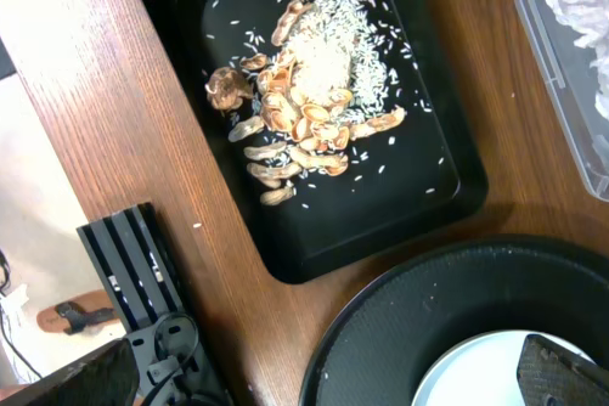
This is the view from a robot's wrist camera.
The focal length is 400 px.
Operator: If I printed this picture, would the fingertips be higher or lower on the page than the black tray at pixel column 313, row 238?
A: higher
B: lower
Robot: B: lower
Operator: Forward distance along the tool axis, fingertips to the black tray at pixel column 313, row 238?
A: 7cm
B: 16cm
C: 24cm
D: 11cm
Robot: C: 24cm
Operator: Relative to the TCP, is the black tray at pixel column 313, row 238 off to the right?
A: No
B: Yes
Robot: A: No
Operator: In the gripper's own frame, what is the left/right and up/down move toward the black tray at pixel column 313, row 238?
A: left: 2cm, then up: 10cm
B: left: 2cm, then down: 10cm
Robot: B: left: 2cm, then down: 10cm
